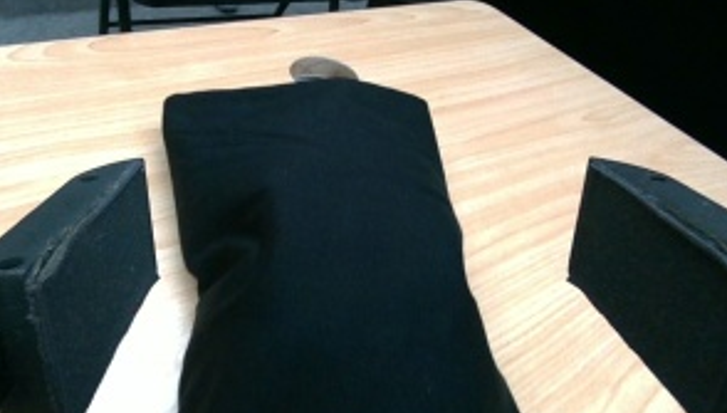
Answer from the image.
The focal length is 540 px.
> Checking: how far is the point at [498, 231] from my camera right now?
a: 72 centimetres
b: 47 centimetres
c: 31 centimetres
c
> Tell me how far it is between the point at [498, 231] and the point at [330, 30].
a: 35 centimetres
b: 23 centimetres
b
> How far off is the point at [352, 349] from whoever took this picture?
a: 17 centimetres
b: 8 centimetres
a
> Say the depth of the point at [179, 243].
a: 25 centimetres
b: 45 centimetres
a
> Who's closer to the camera, the point at [330, 30] or the point at [211, 72]?
a: the point at [211, 72]
b: the point at [330, 30]
a
